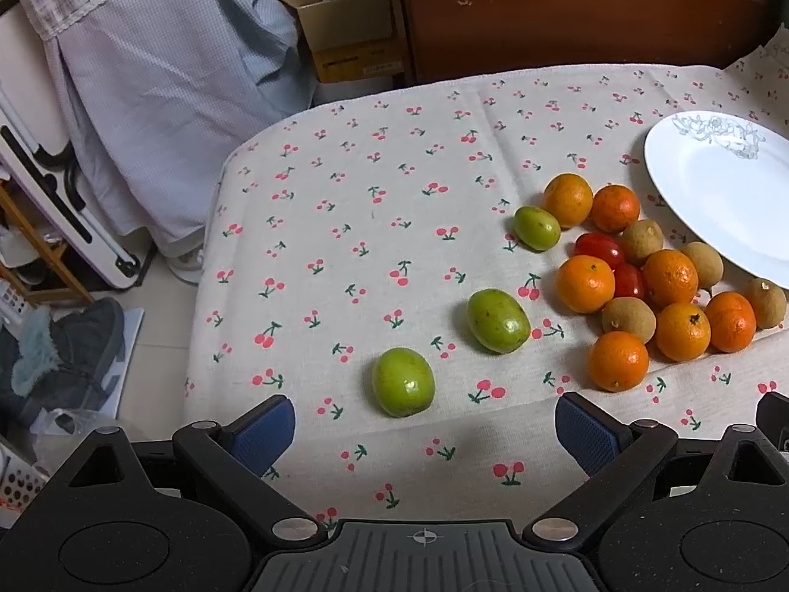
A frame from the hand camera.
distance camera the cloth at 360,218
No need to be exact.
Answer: roughly 0.30 metres
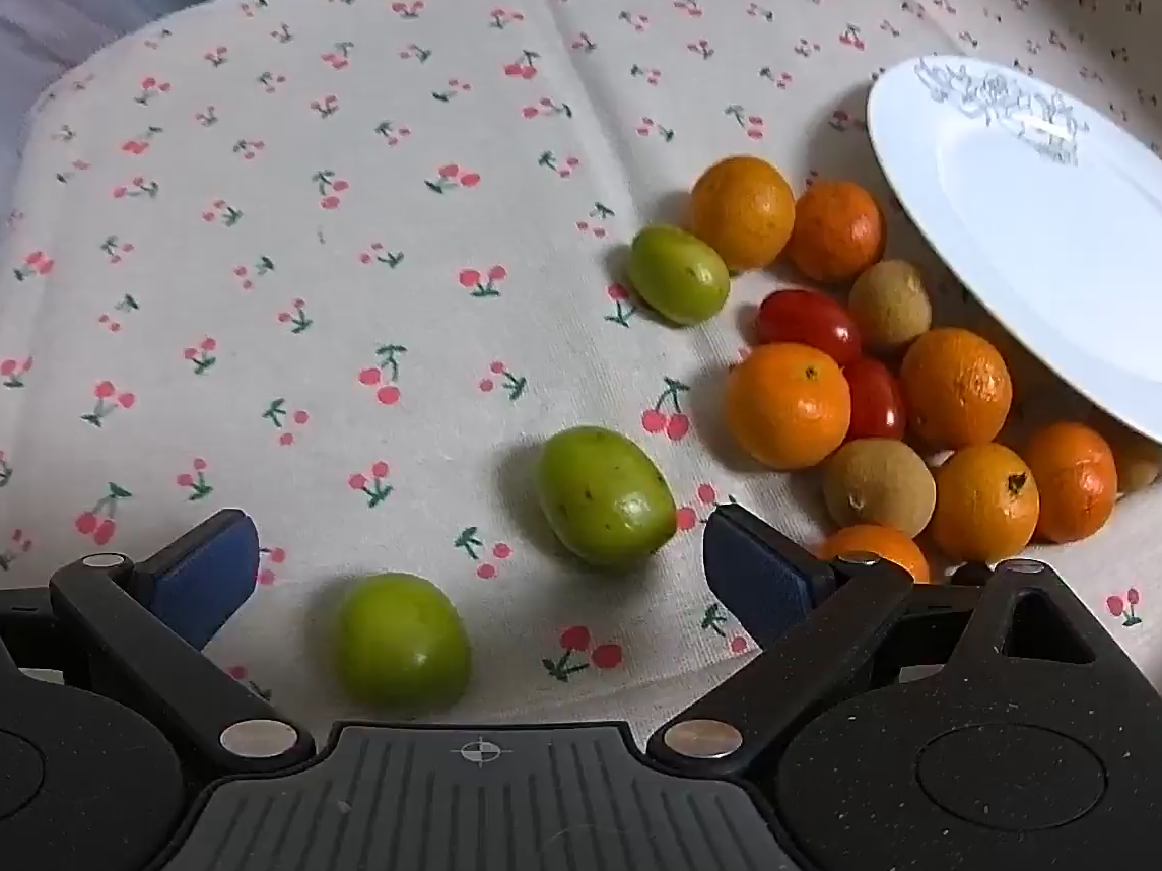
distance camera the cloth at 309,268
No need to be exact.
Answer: roughly 0.23 metres
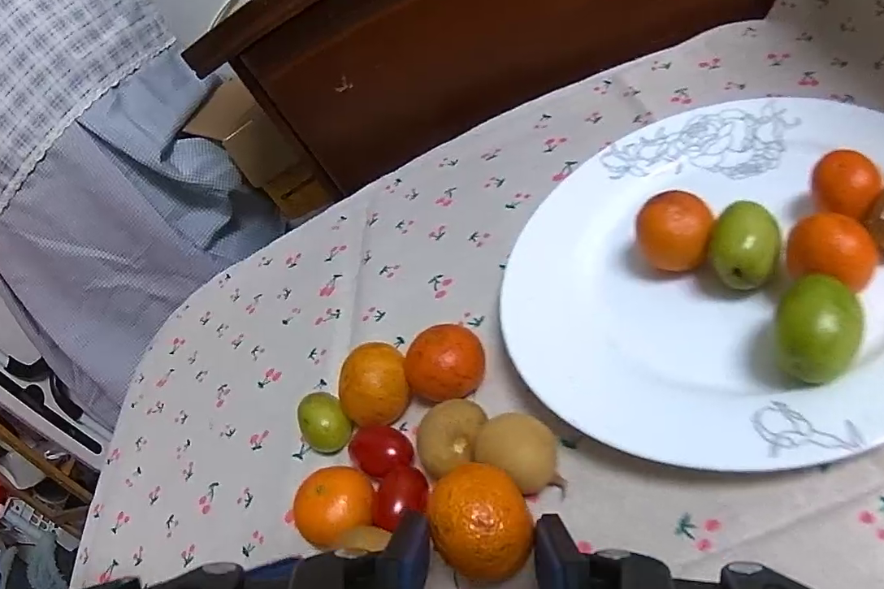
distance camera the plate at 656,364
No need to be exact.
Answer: roughly 0.21 metres
